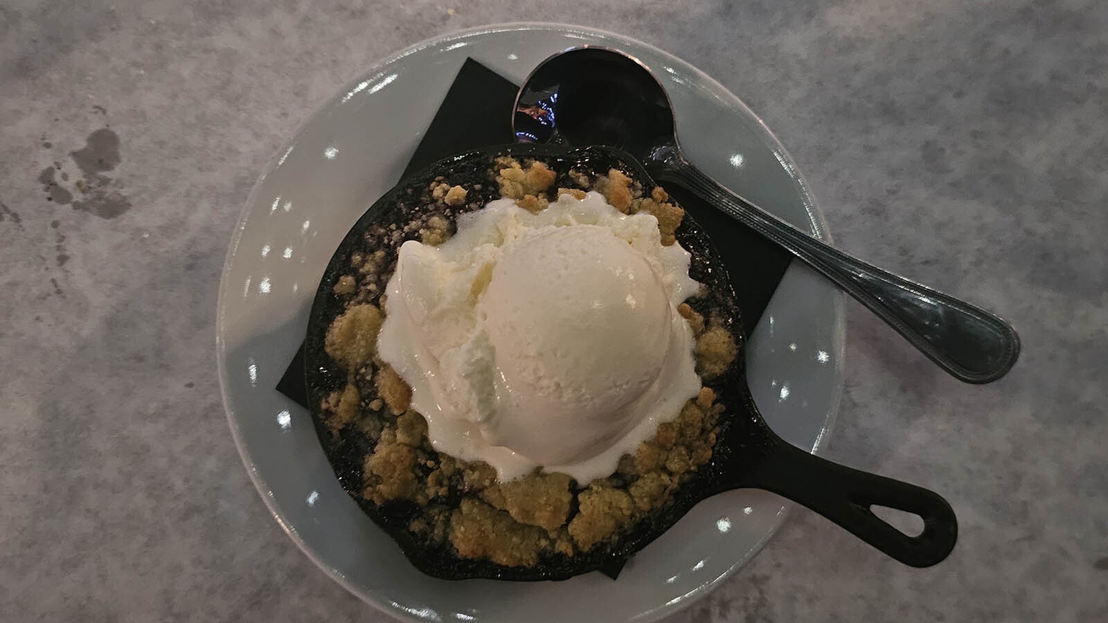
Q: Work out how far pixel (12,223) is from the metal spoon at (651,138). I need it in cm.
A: Just about 22.9 centimeters.
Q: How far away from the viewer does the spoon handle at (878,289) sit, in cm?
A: It's about 25.1 centimeters away.
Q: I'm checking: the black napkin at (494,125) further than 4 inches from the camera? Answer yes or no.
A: yes
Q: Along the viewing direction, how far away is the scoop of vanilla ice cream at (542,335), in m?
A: The camera is 0.197 meters from the scoop of vanilla ice cream at (542,335).
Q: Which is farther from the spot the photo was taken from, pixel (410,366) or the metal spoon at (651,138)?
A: The metal spoon at (651,138) is farther.
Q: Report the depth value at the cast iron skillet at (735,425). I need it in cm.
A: It's 23.1 centimeters away.
